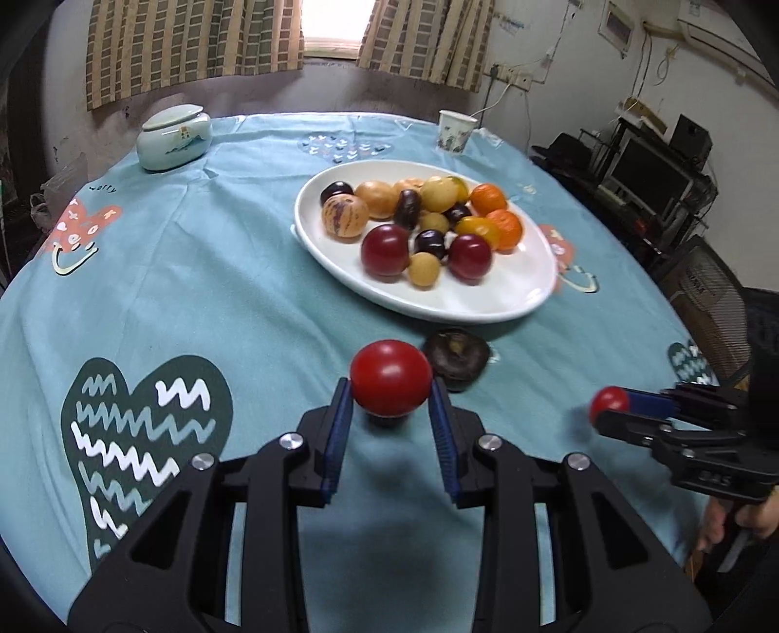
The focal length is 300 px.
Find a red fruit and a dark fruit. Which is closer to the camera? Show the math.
Red fruit: pixel (390, 377), depth ≈ 10.6 cm
Dark fruit: pixel (339, 187), depth ≈ 27.0 cm
Depths: 10.6 < 27.0
Answer: red fruit
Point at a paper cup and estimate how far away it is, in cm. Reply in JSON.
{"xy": [455, 126], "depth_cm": 46.6}
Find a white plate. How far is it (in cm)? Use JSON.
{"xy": [520, 280], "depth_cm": 27.0}
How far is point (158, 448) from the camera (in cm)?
12.1
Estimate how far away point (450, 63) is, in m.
0.762
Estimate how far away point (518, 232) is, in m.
0.283
